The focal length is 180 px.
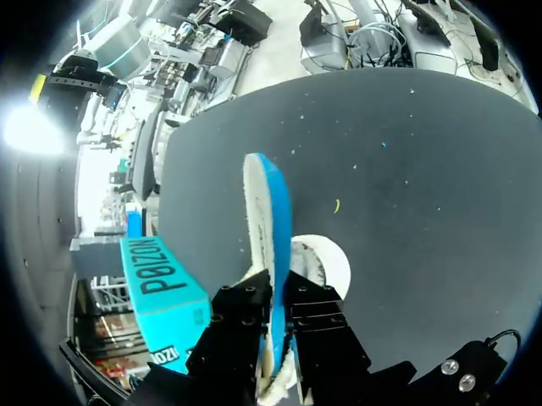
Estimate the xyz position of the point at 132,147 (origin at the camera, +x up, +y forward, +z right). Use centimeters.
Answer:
(99.2, 211.6, -235.8)

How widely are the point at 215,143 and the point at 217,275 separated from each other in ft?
0.775

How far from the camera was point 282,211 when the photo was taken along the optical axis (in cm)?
9.4

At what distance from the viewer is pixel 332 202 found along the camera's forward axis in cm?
16.3

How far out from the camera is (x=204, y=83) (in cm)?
158.7

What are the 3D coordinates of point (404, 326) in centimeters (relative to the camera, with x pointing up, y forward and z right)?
(-11.1, 10.5, 11.9)

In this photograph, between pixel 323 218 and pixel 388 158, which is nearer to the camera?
pixel 388 158

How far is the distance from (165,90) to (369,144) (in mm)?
3517

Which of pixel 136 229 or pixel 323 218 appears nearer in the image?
pixel 323 218

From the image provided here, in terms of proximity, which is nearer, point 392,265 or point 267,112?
point 392,265

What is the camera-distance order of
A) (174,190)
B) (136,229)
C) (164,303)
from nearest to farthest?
1. (164,303)
2. (174,190)
3. (136,229)

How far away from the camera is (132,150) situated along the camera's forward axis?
2111 mm

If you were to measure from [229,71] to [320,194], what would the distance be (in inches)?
72.16

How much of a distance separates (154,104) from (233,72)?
3.371 metres

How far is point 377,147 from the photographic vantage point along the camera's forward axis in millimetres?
134

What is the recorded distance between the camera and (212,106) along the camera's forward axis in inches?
63.04

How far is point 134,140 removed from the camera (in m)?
2.068

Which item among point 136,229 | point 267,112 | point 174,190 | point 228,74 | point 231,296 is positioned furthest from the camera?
point 228,74

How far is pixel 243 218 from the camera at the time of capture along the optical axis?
0.240 metres

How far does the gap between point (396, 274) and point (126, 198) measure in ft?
16.904

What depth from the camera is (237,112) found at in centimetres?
26.2

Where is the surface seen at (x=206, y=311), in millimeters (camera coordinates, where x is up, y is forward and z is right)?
(-213, 302, -143)

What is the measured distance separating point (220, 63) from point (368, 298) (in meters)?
1.925
